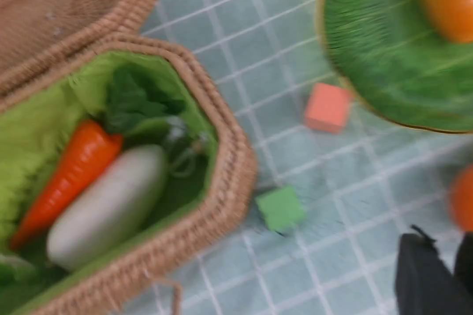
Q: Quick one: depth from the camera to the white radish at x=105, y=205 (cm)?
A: 34.7
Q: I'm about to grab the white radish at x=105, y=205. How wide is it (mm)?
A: 55
